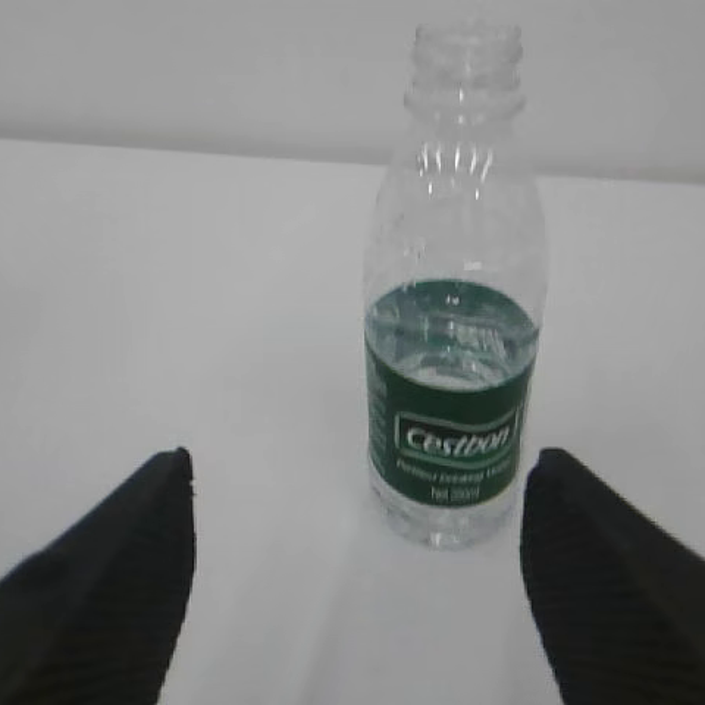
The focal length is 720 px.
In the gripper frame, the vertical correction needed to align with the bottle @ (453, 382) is 3.4 centimetres down.
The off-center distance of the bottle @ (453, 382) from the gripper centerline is 3.2 centimetres right.
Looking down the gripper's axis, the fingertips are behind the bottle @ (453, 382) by 9.3 centimetres.
